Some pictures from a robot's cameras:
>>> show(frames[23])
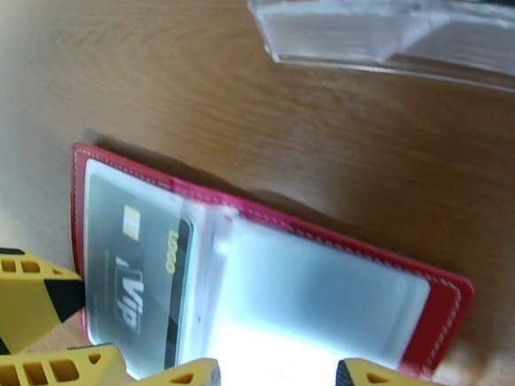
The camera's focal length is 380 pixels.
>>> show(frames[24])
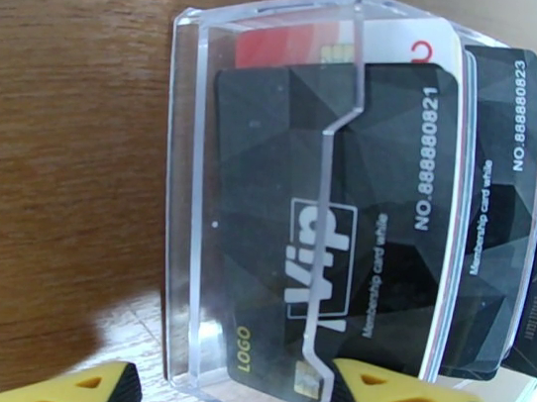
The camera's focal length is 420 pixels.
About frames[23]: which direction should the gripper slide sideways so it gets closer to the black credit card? left
